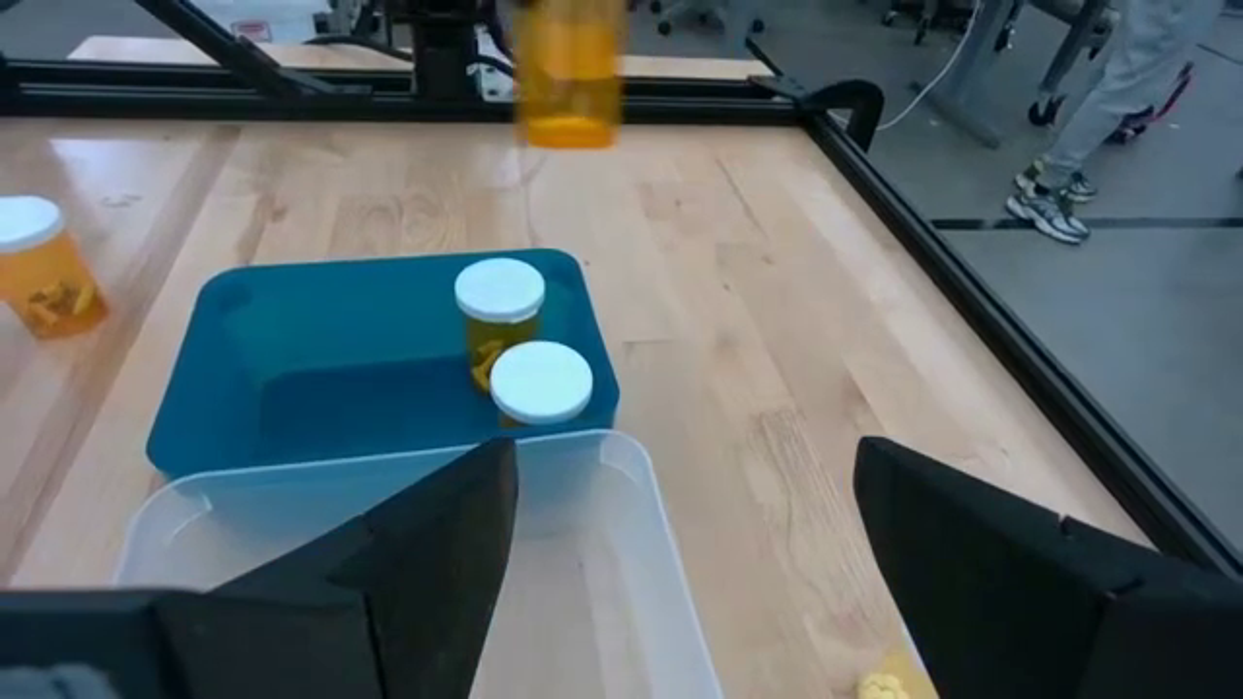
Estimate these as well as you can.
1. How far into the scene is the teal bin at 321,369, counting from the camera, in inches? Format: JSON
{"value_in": 14.0}
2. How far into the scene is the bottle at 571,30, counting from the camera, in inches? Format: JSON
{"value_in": 8.7}
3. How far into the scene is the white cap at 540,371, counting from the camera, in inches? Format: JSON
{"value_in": 11.0}
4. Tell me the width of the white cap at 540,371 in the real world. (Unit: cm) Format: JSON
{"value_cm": 4.4}
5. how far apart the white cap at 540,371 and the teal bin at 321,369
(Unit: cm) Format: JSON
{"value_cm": 15.5}
